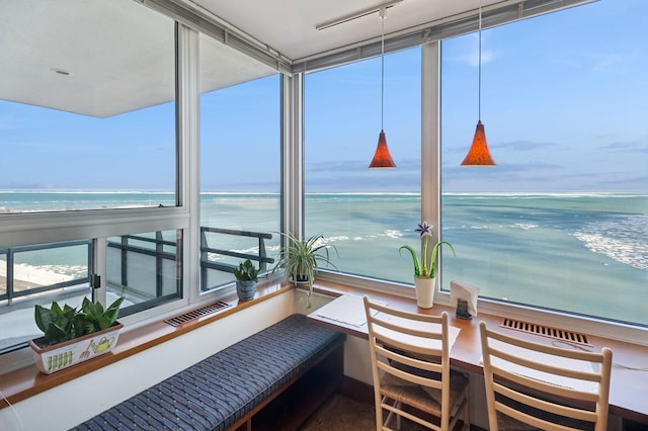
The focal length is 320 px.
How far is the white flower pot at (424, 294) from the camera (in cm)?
217.8
